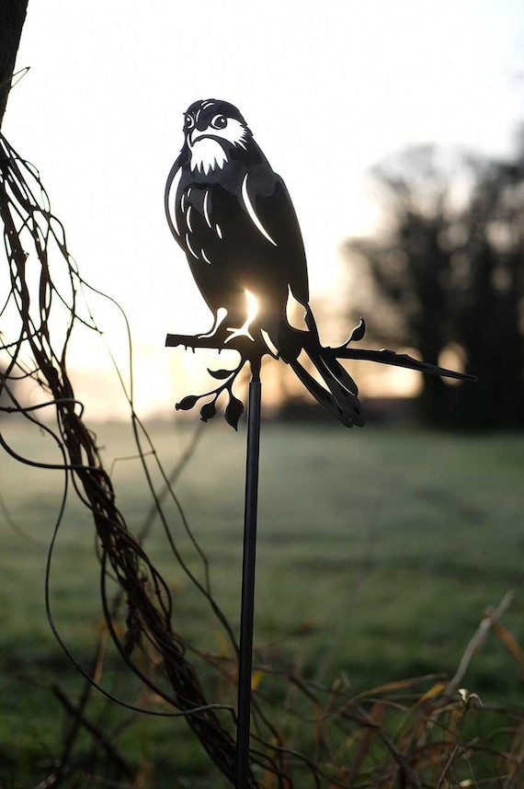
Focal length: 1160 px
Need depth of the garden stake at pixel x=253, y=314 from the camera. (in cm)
approximately 109.4 cm
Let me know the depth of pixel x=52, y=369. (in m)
approximately 1.087 m
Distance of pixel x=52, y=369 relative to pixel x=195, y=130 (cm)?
approximately 26.0 cm
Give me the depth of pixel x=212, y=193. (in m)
approximately 1.068 m
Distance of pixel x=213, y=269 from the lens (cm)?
approximately 108.4 cm
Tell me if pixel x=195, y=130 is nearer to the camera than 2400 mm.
yep
